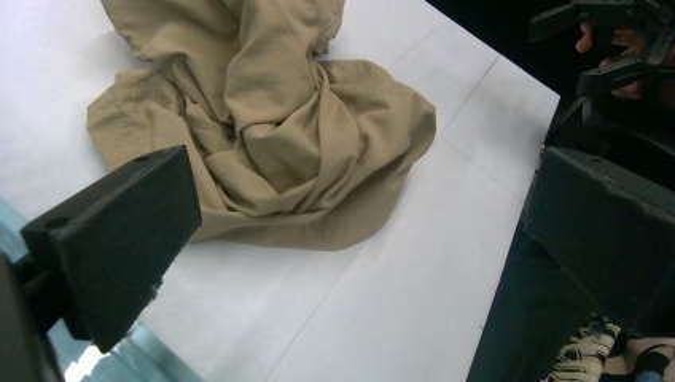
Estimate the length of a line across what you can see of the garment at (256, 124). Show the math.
Actual span ≈ 21.8 cm
Edges: (88, 124), (435, 124)
Apparent span = 435 − 88 = 347 px
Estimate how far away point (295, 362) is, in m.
0.199
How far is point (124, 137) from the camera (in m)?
0.218
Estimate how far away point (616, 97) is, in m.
0.361
